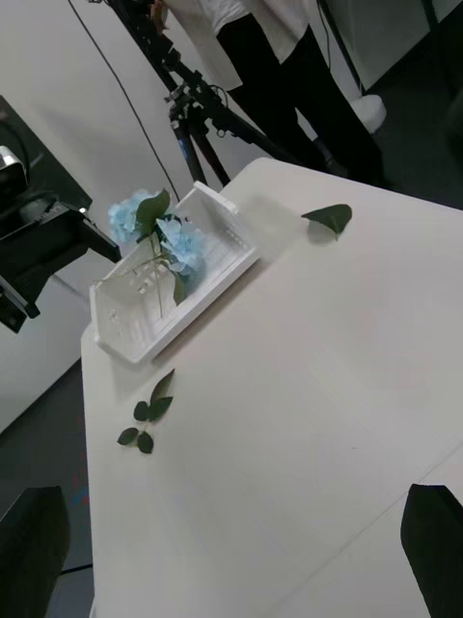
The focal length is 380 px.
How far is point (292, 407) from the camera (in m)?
0.49
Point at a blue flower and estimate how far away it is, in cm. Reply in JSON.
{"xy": [185, 243], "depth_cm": 79.3}
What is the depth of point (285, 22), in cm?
126.0
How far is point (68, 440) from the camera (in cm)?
230.5
